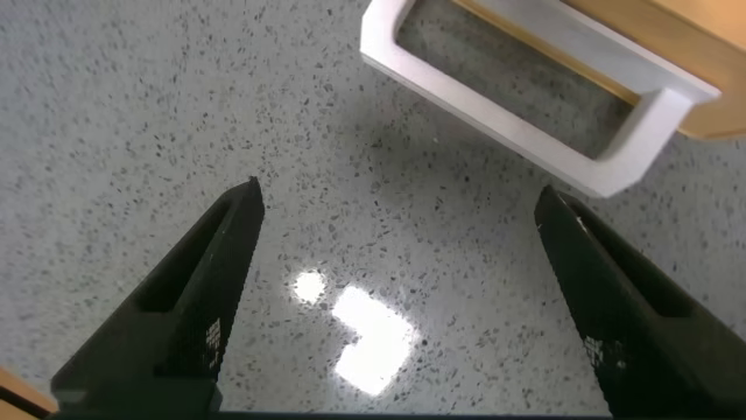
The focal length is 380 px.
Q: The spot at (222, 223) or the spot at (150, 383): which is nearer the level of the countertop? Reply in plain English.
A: The spot at (222, 223) is lower.
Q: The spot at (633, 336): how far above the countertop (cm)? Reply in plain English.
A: It's 14.0 centimetres up.
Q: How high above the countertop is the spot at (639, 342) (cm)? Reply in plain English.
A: It's 14.2 centimetres up.
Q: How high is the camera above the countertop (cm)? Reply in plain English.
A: It's 22.2 centimetres up.
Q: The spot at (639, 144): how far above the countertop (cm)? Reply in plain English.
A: It's 4.2 centimetres up.
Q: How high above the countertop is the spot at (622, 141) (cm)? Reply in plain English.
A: Its height is 3.9 centimetres.
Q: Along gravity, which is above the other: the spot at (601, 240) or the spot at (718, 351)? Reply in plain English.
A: The spot at (718, 351) is higher.
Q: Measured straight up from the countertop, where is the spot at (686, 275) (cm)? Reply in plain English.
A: Its height is 0.0 centimetres.
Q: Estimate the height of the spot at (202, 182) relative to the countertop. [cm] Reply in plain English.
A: It's 0.0 centimetres up.
